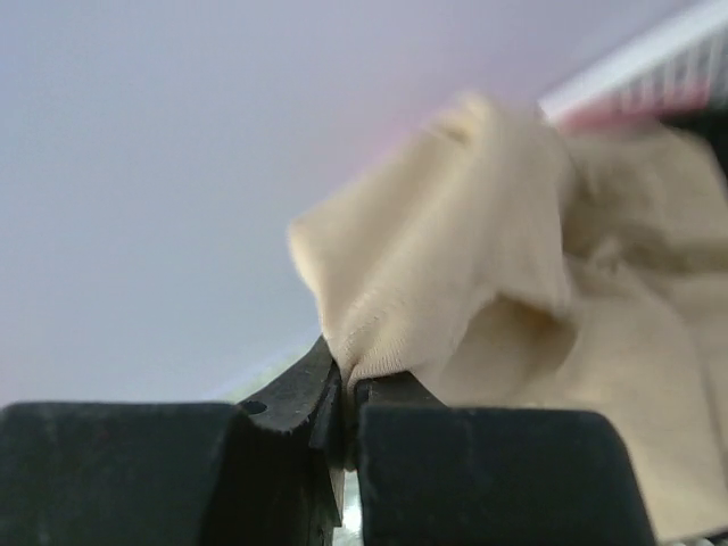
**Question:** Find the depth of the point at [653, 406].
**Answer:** 19.3 centimetres

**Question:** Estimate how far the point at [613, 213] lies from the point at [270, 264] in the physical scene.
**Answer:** 20.6 centimetres

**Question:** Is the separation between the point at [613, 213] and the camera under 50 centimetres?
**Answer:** yes

